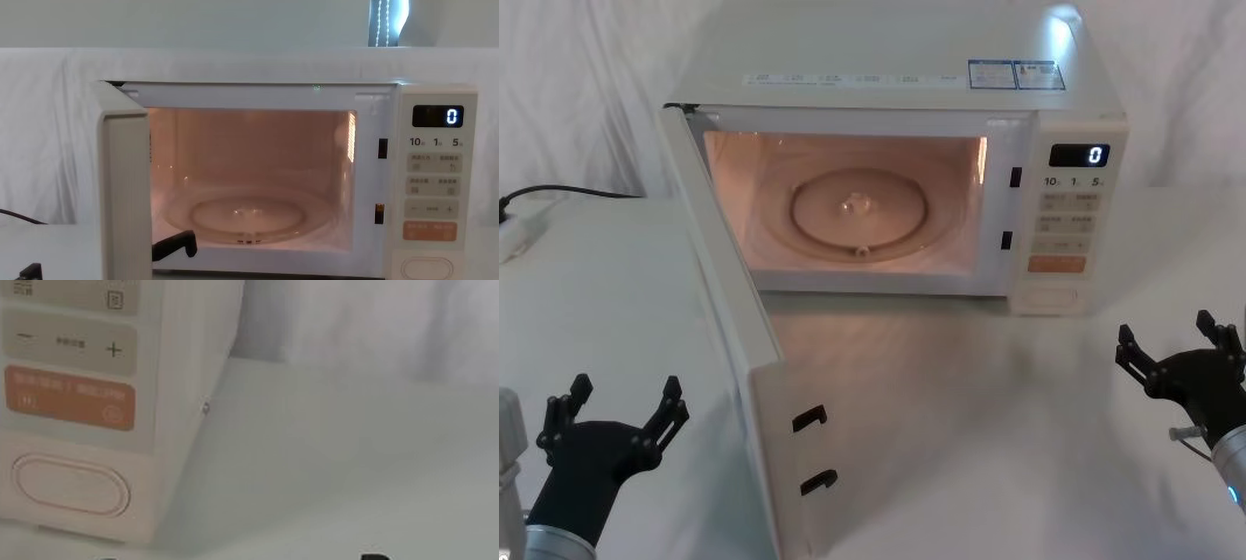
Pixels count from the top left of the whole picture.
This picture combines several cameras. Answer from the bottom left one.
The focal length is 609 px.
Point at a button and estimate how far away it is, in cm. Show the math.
Location: (74, 490)
Edge pixels: (11, 475), (130, 495)
Size in pixels = sqrt((130 - 11)^2 + (495 - 475)^2) = 121 px
Real size: about 5.7 cm
Depth = focal length * real size / size in pixels = 609 * 5.7 / 121 = 28.7 cm
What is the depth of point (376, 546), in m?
0.33
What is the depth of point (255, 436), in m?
0.41
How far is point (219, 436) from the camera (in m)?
0.41
